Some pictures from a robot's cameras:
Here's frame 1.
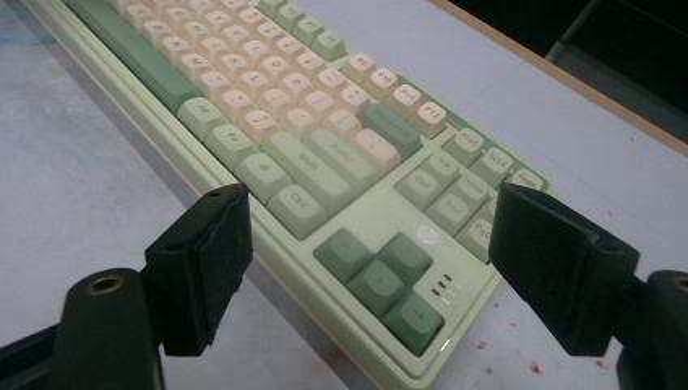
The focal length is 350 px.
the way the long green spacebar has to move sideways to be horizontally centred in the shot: right.
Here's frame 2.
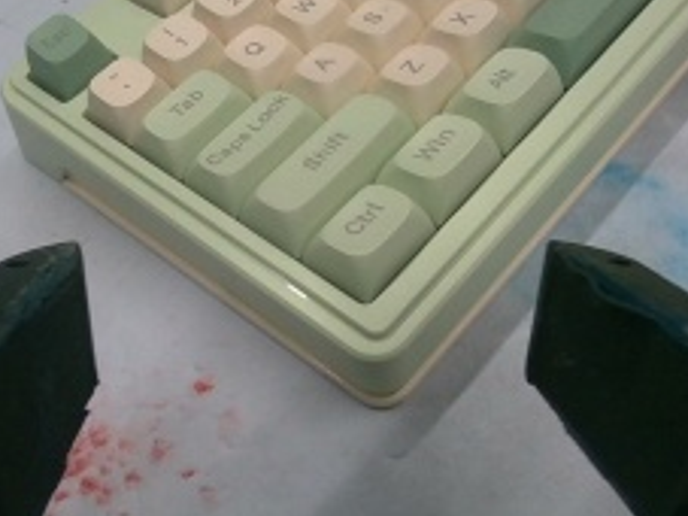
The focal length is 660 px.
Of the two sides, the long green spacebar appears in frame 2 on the right.
